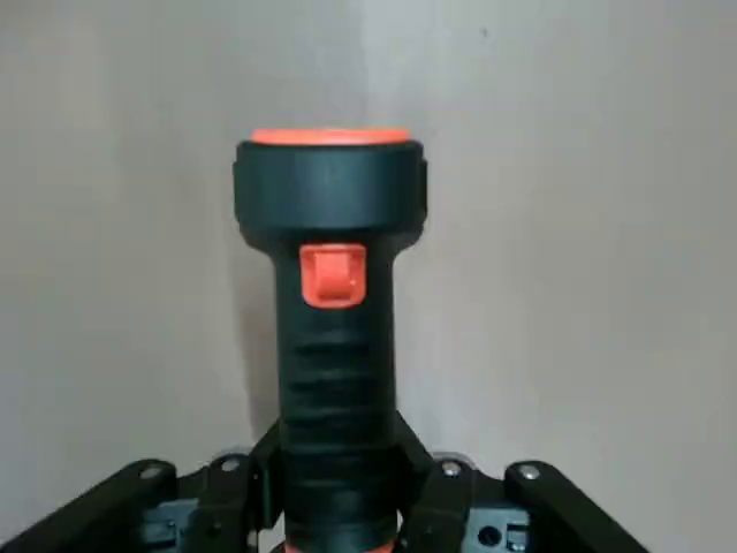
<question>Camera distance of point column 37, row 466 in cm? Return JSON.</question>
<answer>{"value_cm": 22.6}</answer>
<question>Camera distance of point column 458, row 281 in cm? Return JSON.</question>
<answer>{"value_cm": 21.4}</answer>
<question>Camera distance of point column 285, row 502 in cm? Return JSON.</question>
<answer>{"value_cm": 12.0}</answer>
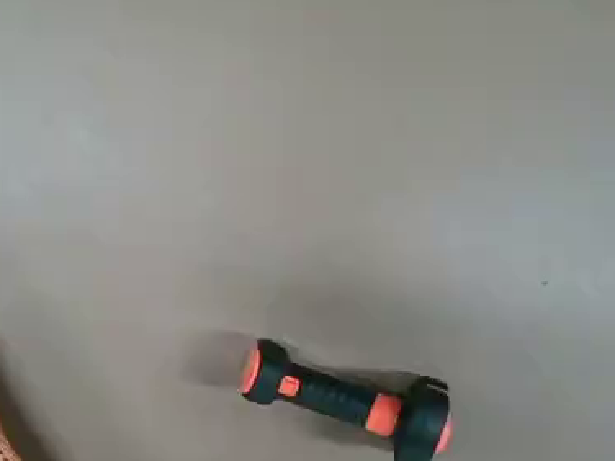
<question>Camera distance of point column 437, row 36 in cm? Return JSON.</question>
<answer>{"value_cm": 58.1}</answer>
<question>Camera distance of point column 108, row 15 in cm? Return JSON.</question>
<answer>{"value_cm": 53.1}</answer>
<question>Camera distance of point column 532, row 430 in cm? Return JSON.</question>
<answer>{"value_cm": 60.8}</answer>
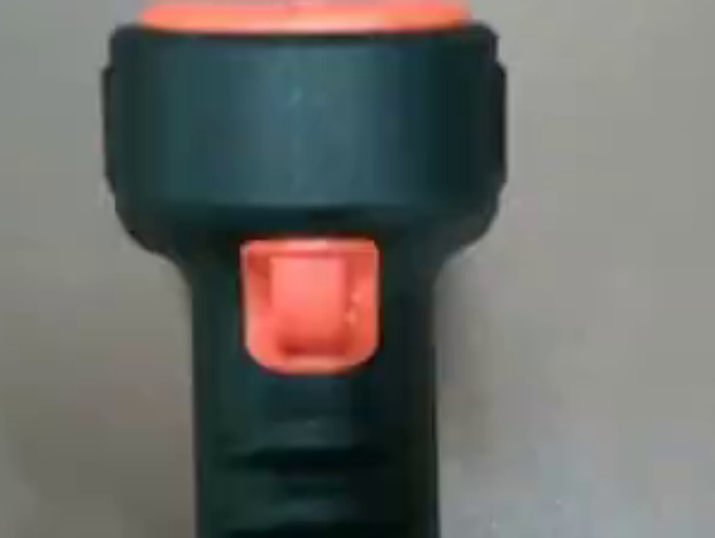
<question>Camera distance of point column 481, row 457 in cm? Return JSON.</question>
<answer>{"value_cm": 17.3}</answer>
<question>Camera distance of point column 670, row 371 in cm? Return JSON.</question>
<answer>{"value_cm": 17.3}</answer>
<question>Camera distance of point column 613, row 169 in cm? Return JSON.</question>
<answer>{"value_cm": 16.8}</answer>
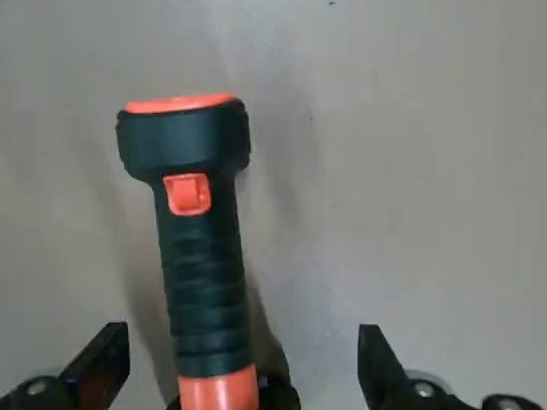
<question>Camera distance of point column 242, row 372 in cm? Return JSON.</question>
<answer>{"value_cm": 15.0}</answer>
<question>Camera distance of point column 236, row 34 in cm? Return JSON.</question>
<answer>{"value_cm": 18.6}</answer>
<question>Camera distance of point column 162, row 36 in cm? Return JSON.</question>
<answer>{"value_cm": 18.4}</answer>
